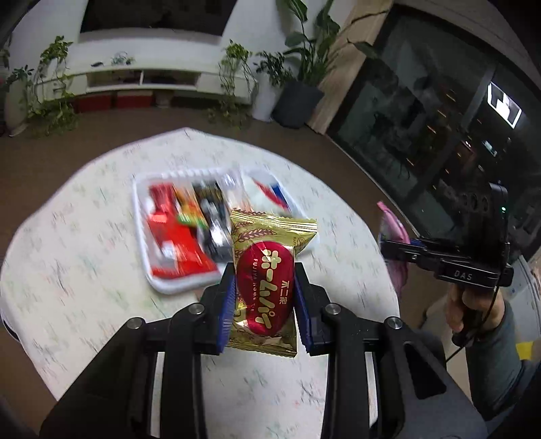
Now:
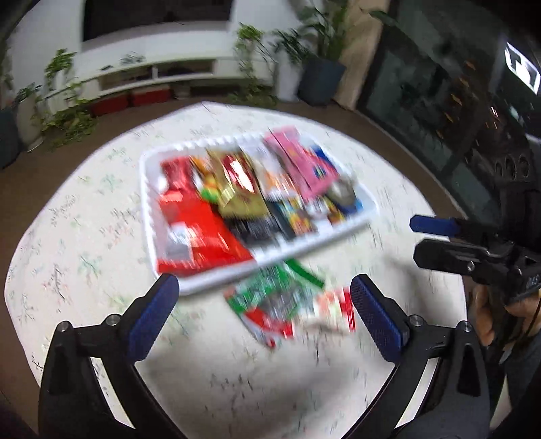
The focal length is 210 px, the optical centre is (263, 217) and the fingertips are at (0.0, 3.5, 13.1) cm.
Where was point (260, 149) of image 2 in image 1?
[228, 181]
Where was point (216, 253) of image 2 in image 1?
[193, 265]
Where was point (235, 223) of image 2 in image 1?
[206, 244]
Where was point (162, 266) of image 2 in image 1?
[155, 272]
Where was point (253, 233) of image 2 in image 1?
[219, 253]
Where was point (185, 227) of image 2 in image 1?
[172, 244]
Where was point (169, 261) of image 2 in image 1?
[161, 269]
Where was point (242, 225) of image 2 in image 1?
[211, 246]
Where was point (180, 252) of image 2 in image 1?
[168, 262]
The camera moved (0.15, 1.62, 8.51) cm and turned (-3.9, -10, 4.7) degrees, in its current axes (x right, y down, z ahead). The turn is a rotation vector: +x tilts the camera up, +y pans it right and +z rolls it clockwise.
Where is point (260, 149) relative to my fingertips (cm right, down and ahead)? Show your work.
In image 1: (228, 181)
Lens distortion: too large to triangulate
Depth ≈ 33.8 cm
Right of the camera ≈ -0.6 cm
Down from the camera ≈ -11.4 cm
From the fingertips = (right, down, depth) - fingertips = (-0.6, -11.4, 33.8) - (0.0, 3.5, 13.1) = (-0.6, -14.9, 20.7) cm
If I closed now, would that point be between the fingertips? no
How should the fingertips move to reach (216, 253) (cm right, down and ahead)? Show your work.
In image 1: (193, 265)
Lens distortion: too large to triangulate
Depth ≈ 17.7 cm
Right of the camera ≈ -4.1 cm
Down from the camera ≈ 3.2 cm
From the fingertips = (right, down, depth) - fingertips = (-4.1, 3.2, 17.7) - (0.0, 3.5, 13.1) = (-4.1, -0.3, 4.6) cm
If I closed now, would that point be between the fingertips? no
